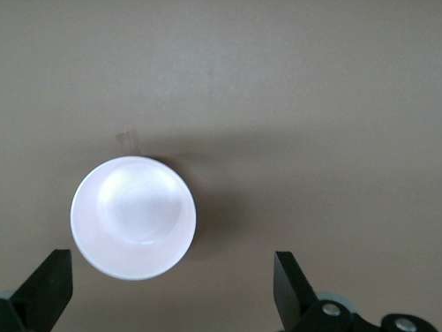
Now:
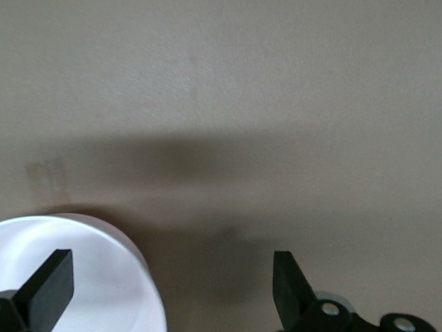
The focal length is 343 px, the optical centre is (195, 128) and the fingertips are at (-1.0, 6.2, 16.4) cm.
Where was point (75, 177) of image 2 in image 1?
[143, 140]
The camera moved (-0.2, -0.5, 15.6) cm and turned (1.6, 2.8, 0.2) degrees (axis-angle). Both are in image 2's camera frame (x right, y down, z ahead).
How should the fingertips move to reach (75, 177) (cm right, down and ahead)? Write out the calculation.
Match in image 1: (143, 140)
Lens distortion: small
With the camera's turn undone = (143, 140) rotated by (-1.6, -2.8, -0.2) degrees = (126, 150)
Shift in x = 126 - 75 = 51 px
Pixels from centre = 126 - 195 = -69 px
Depth = (focal length · move right - pixels from centre · move ahead) / shift = (343 · (-0.2) - (-69) · 15.6) / 51 = (-68.6 - (-1076.4)) / 51 = 1007.8 / 51 = 19.8 cm
Right of the camera = (x - centre x) · depth / focal length = (75 - 195) · 19.8 / 343 = -6.9 cm
Down from the camera = (y - centre y) · depth / focal length = (177 - 128) · 19.8 / 343 = 2.8 cm
Offset = (right, down, depth) - fingertips = (-6.9, 2.8, 19.8) - (-1.0, 6.2, 16.4) = (-5.9, -3.4, 3.4) cm
Between the fingers? no
